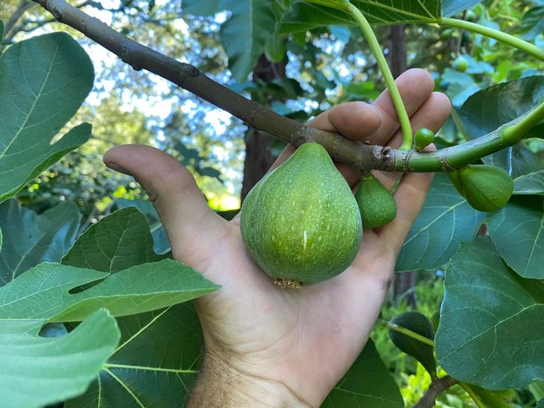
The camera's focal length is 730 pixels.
Can the hand, opened 0.1 meters, get around the large green fig seen at (302, 220)? Yes or no? -> Yes.
Camera-to-large green fig seen at (302, 220) range? Tell me briefly. -> Around 0.361 meters.
